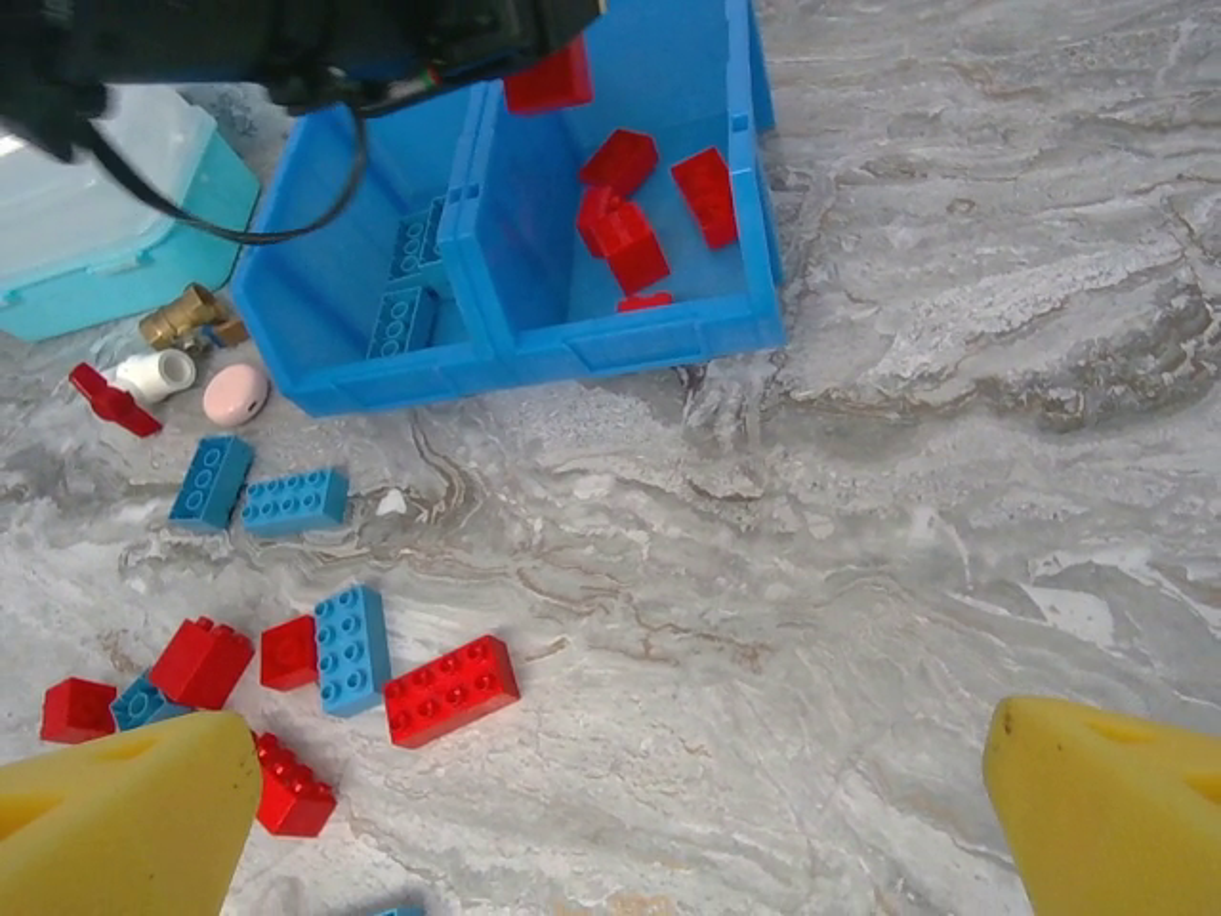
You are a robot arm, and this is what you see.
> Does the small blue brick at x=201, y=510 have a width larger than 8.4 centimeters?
No.
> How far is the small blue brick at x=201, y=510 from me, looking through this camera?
Roughly 48.9 centimeters.
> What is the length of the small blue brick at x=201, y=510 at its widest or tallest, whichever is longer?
close to 6.7 centimeters
